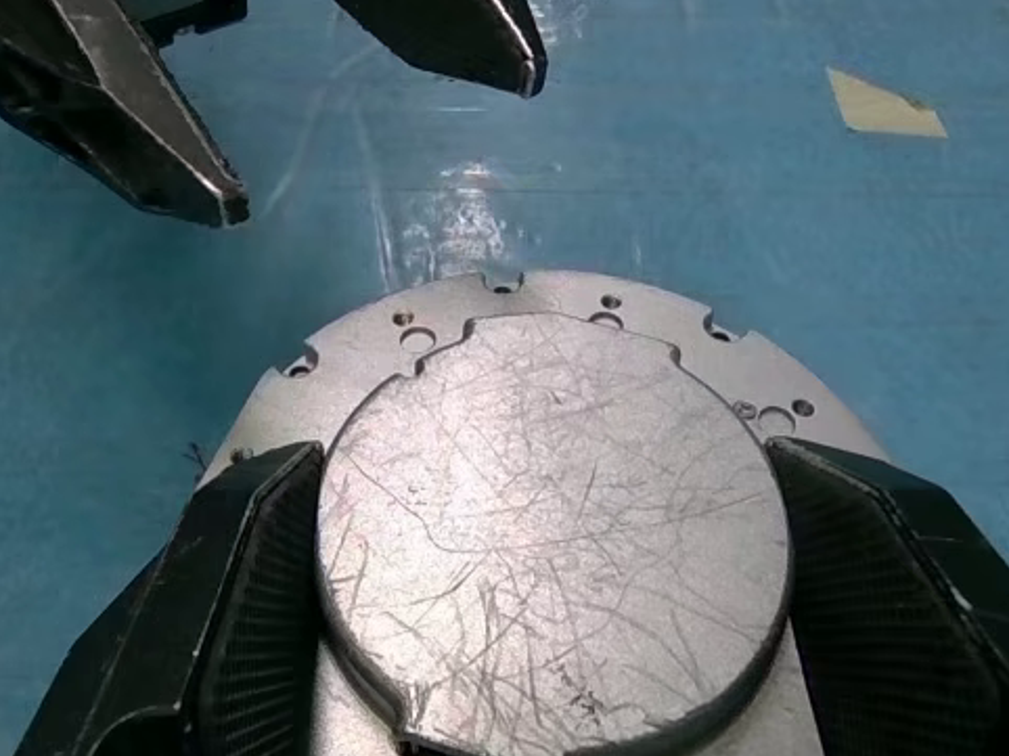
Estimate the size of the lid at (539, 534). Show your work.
Actual size ≈ 5.2 cm
Opposite edges: (420, 360), (681, 742)
Size in the image = sqrt((681 - 420)^2 + (742 - 360)^2) = 463 px
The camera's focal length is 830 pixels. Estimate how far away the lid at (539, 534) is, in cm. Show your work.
Distance from the camera = focal length * actual size / size in the image = 830 * 5.2 / 463 = 9.3 cm
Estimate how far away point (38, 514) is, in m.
0.150
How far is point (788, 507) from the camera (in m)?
0.094
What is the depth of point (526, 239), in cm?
18.9
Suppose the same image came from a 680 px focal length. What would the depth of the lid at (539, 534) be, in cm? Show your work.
Distance from the camera = focal length * actual size / size in the image = 680 * 5.2 / 463 = 7.6 cm
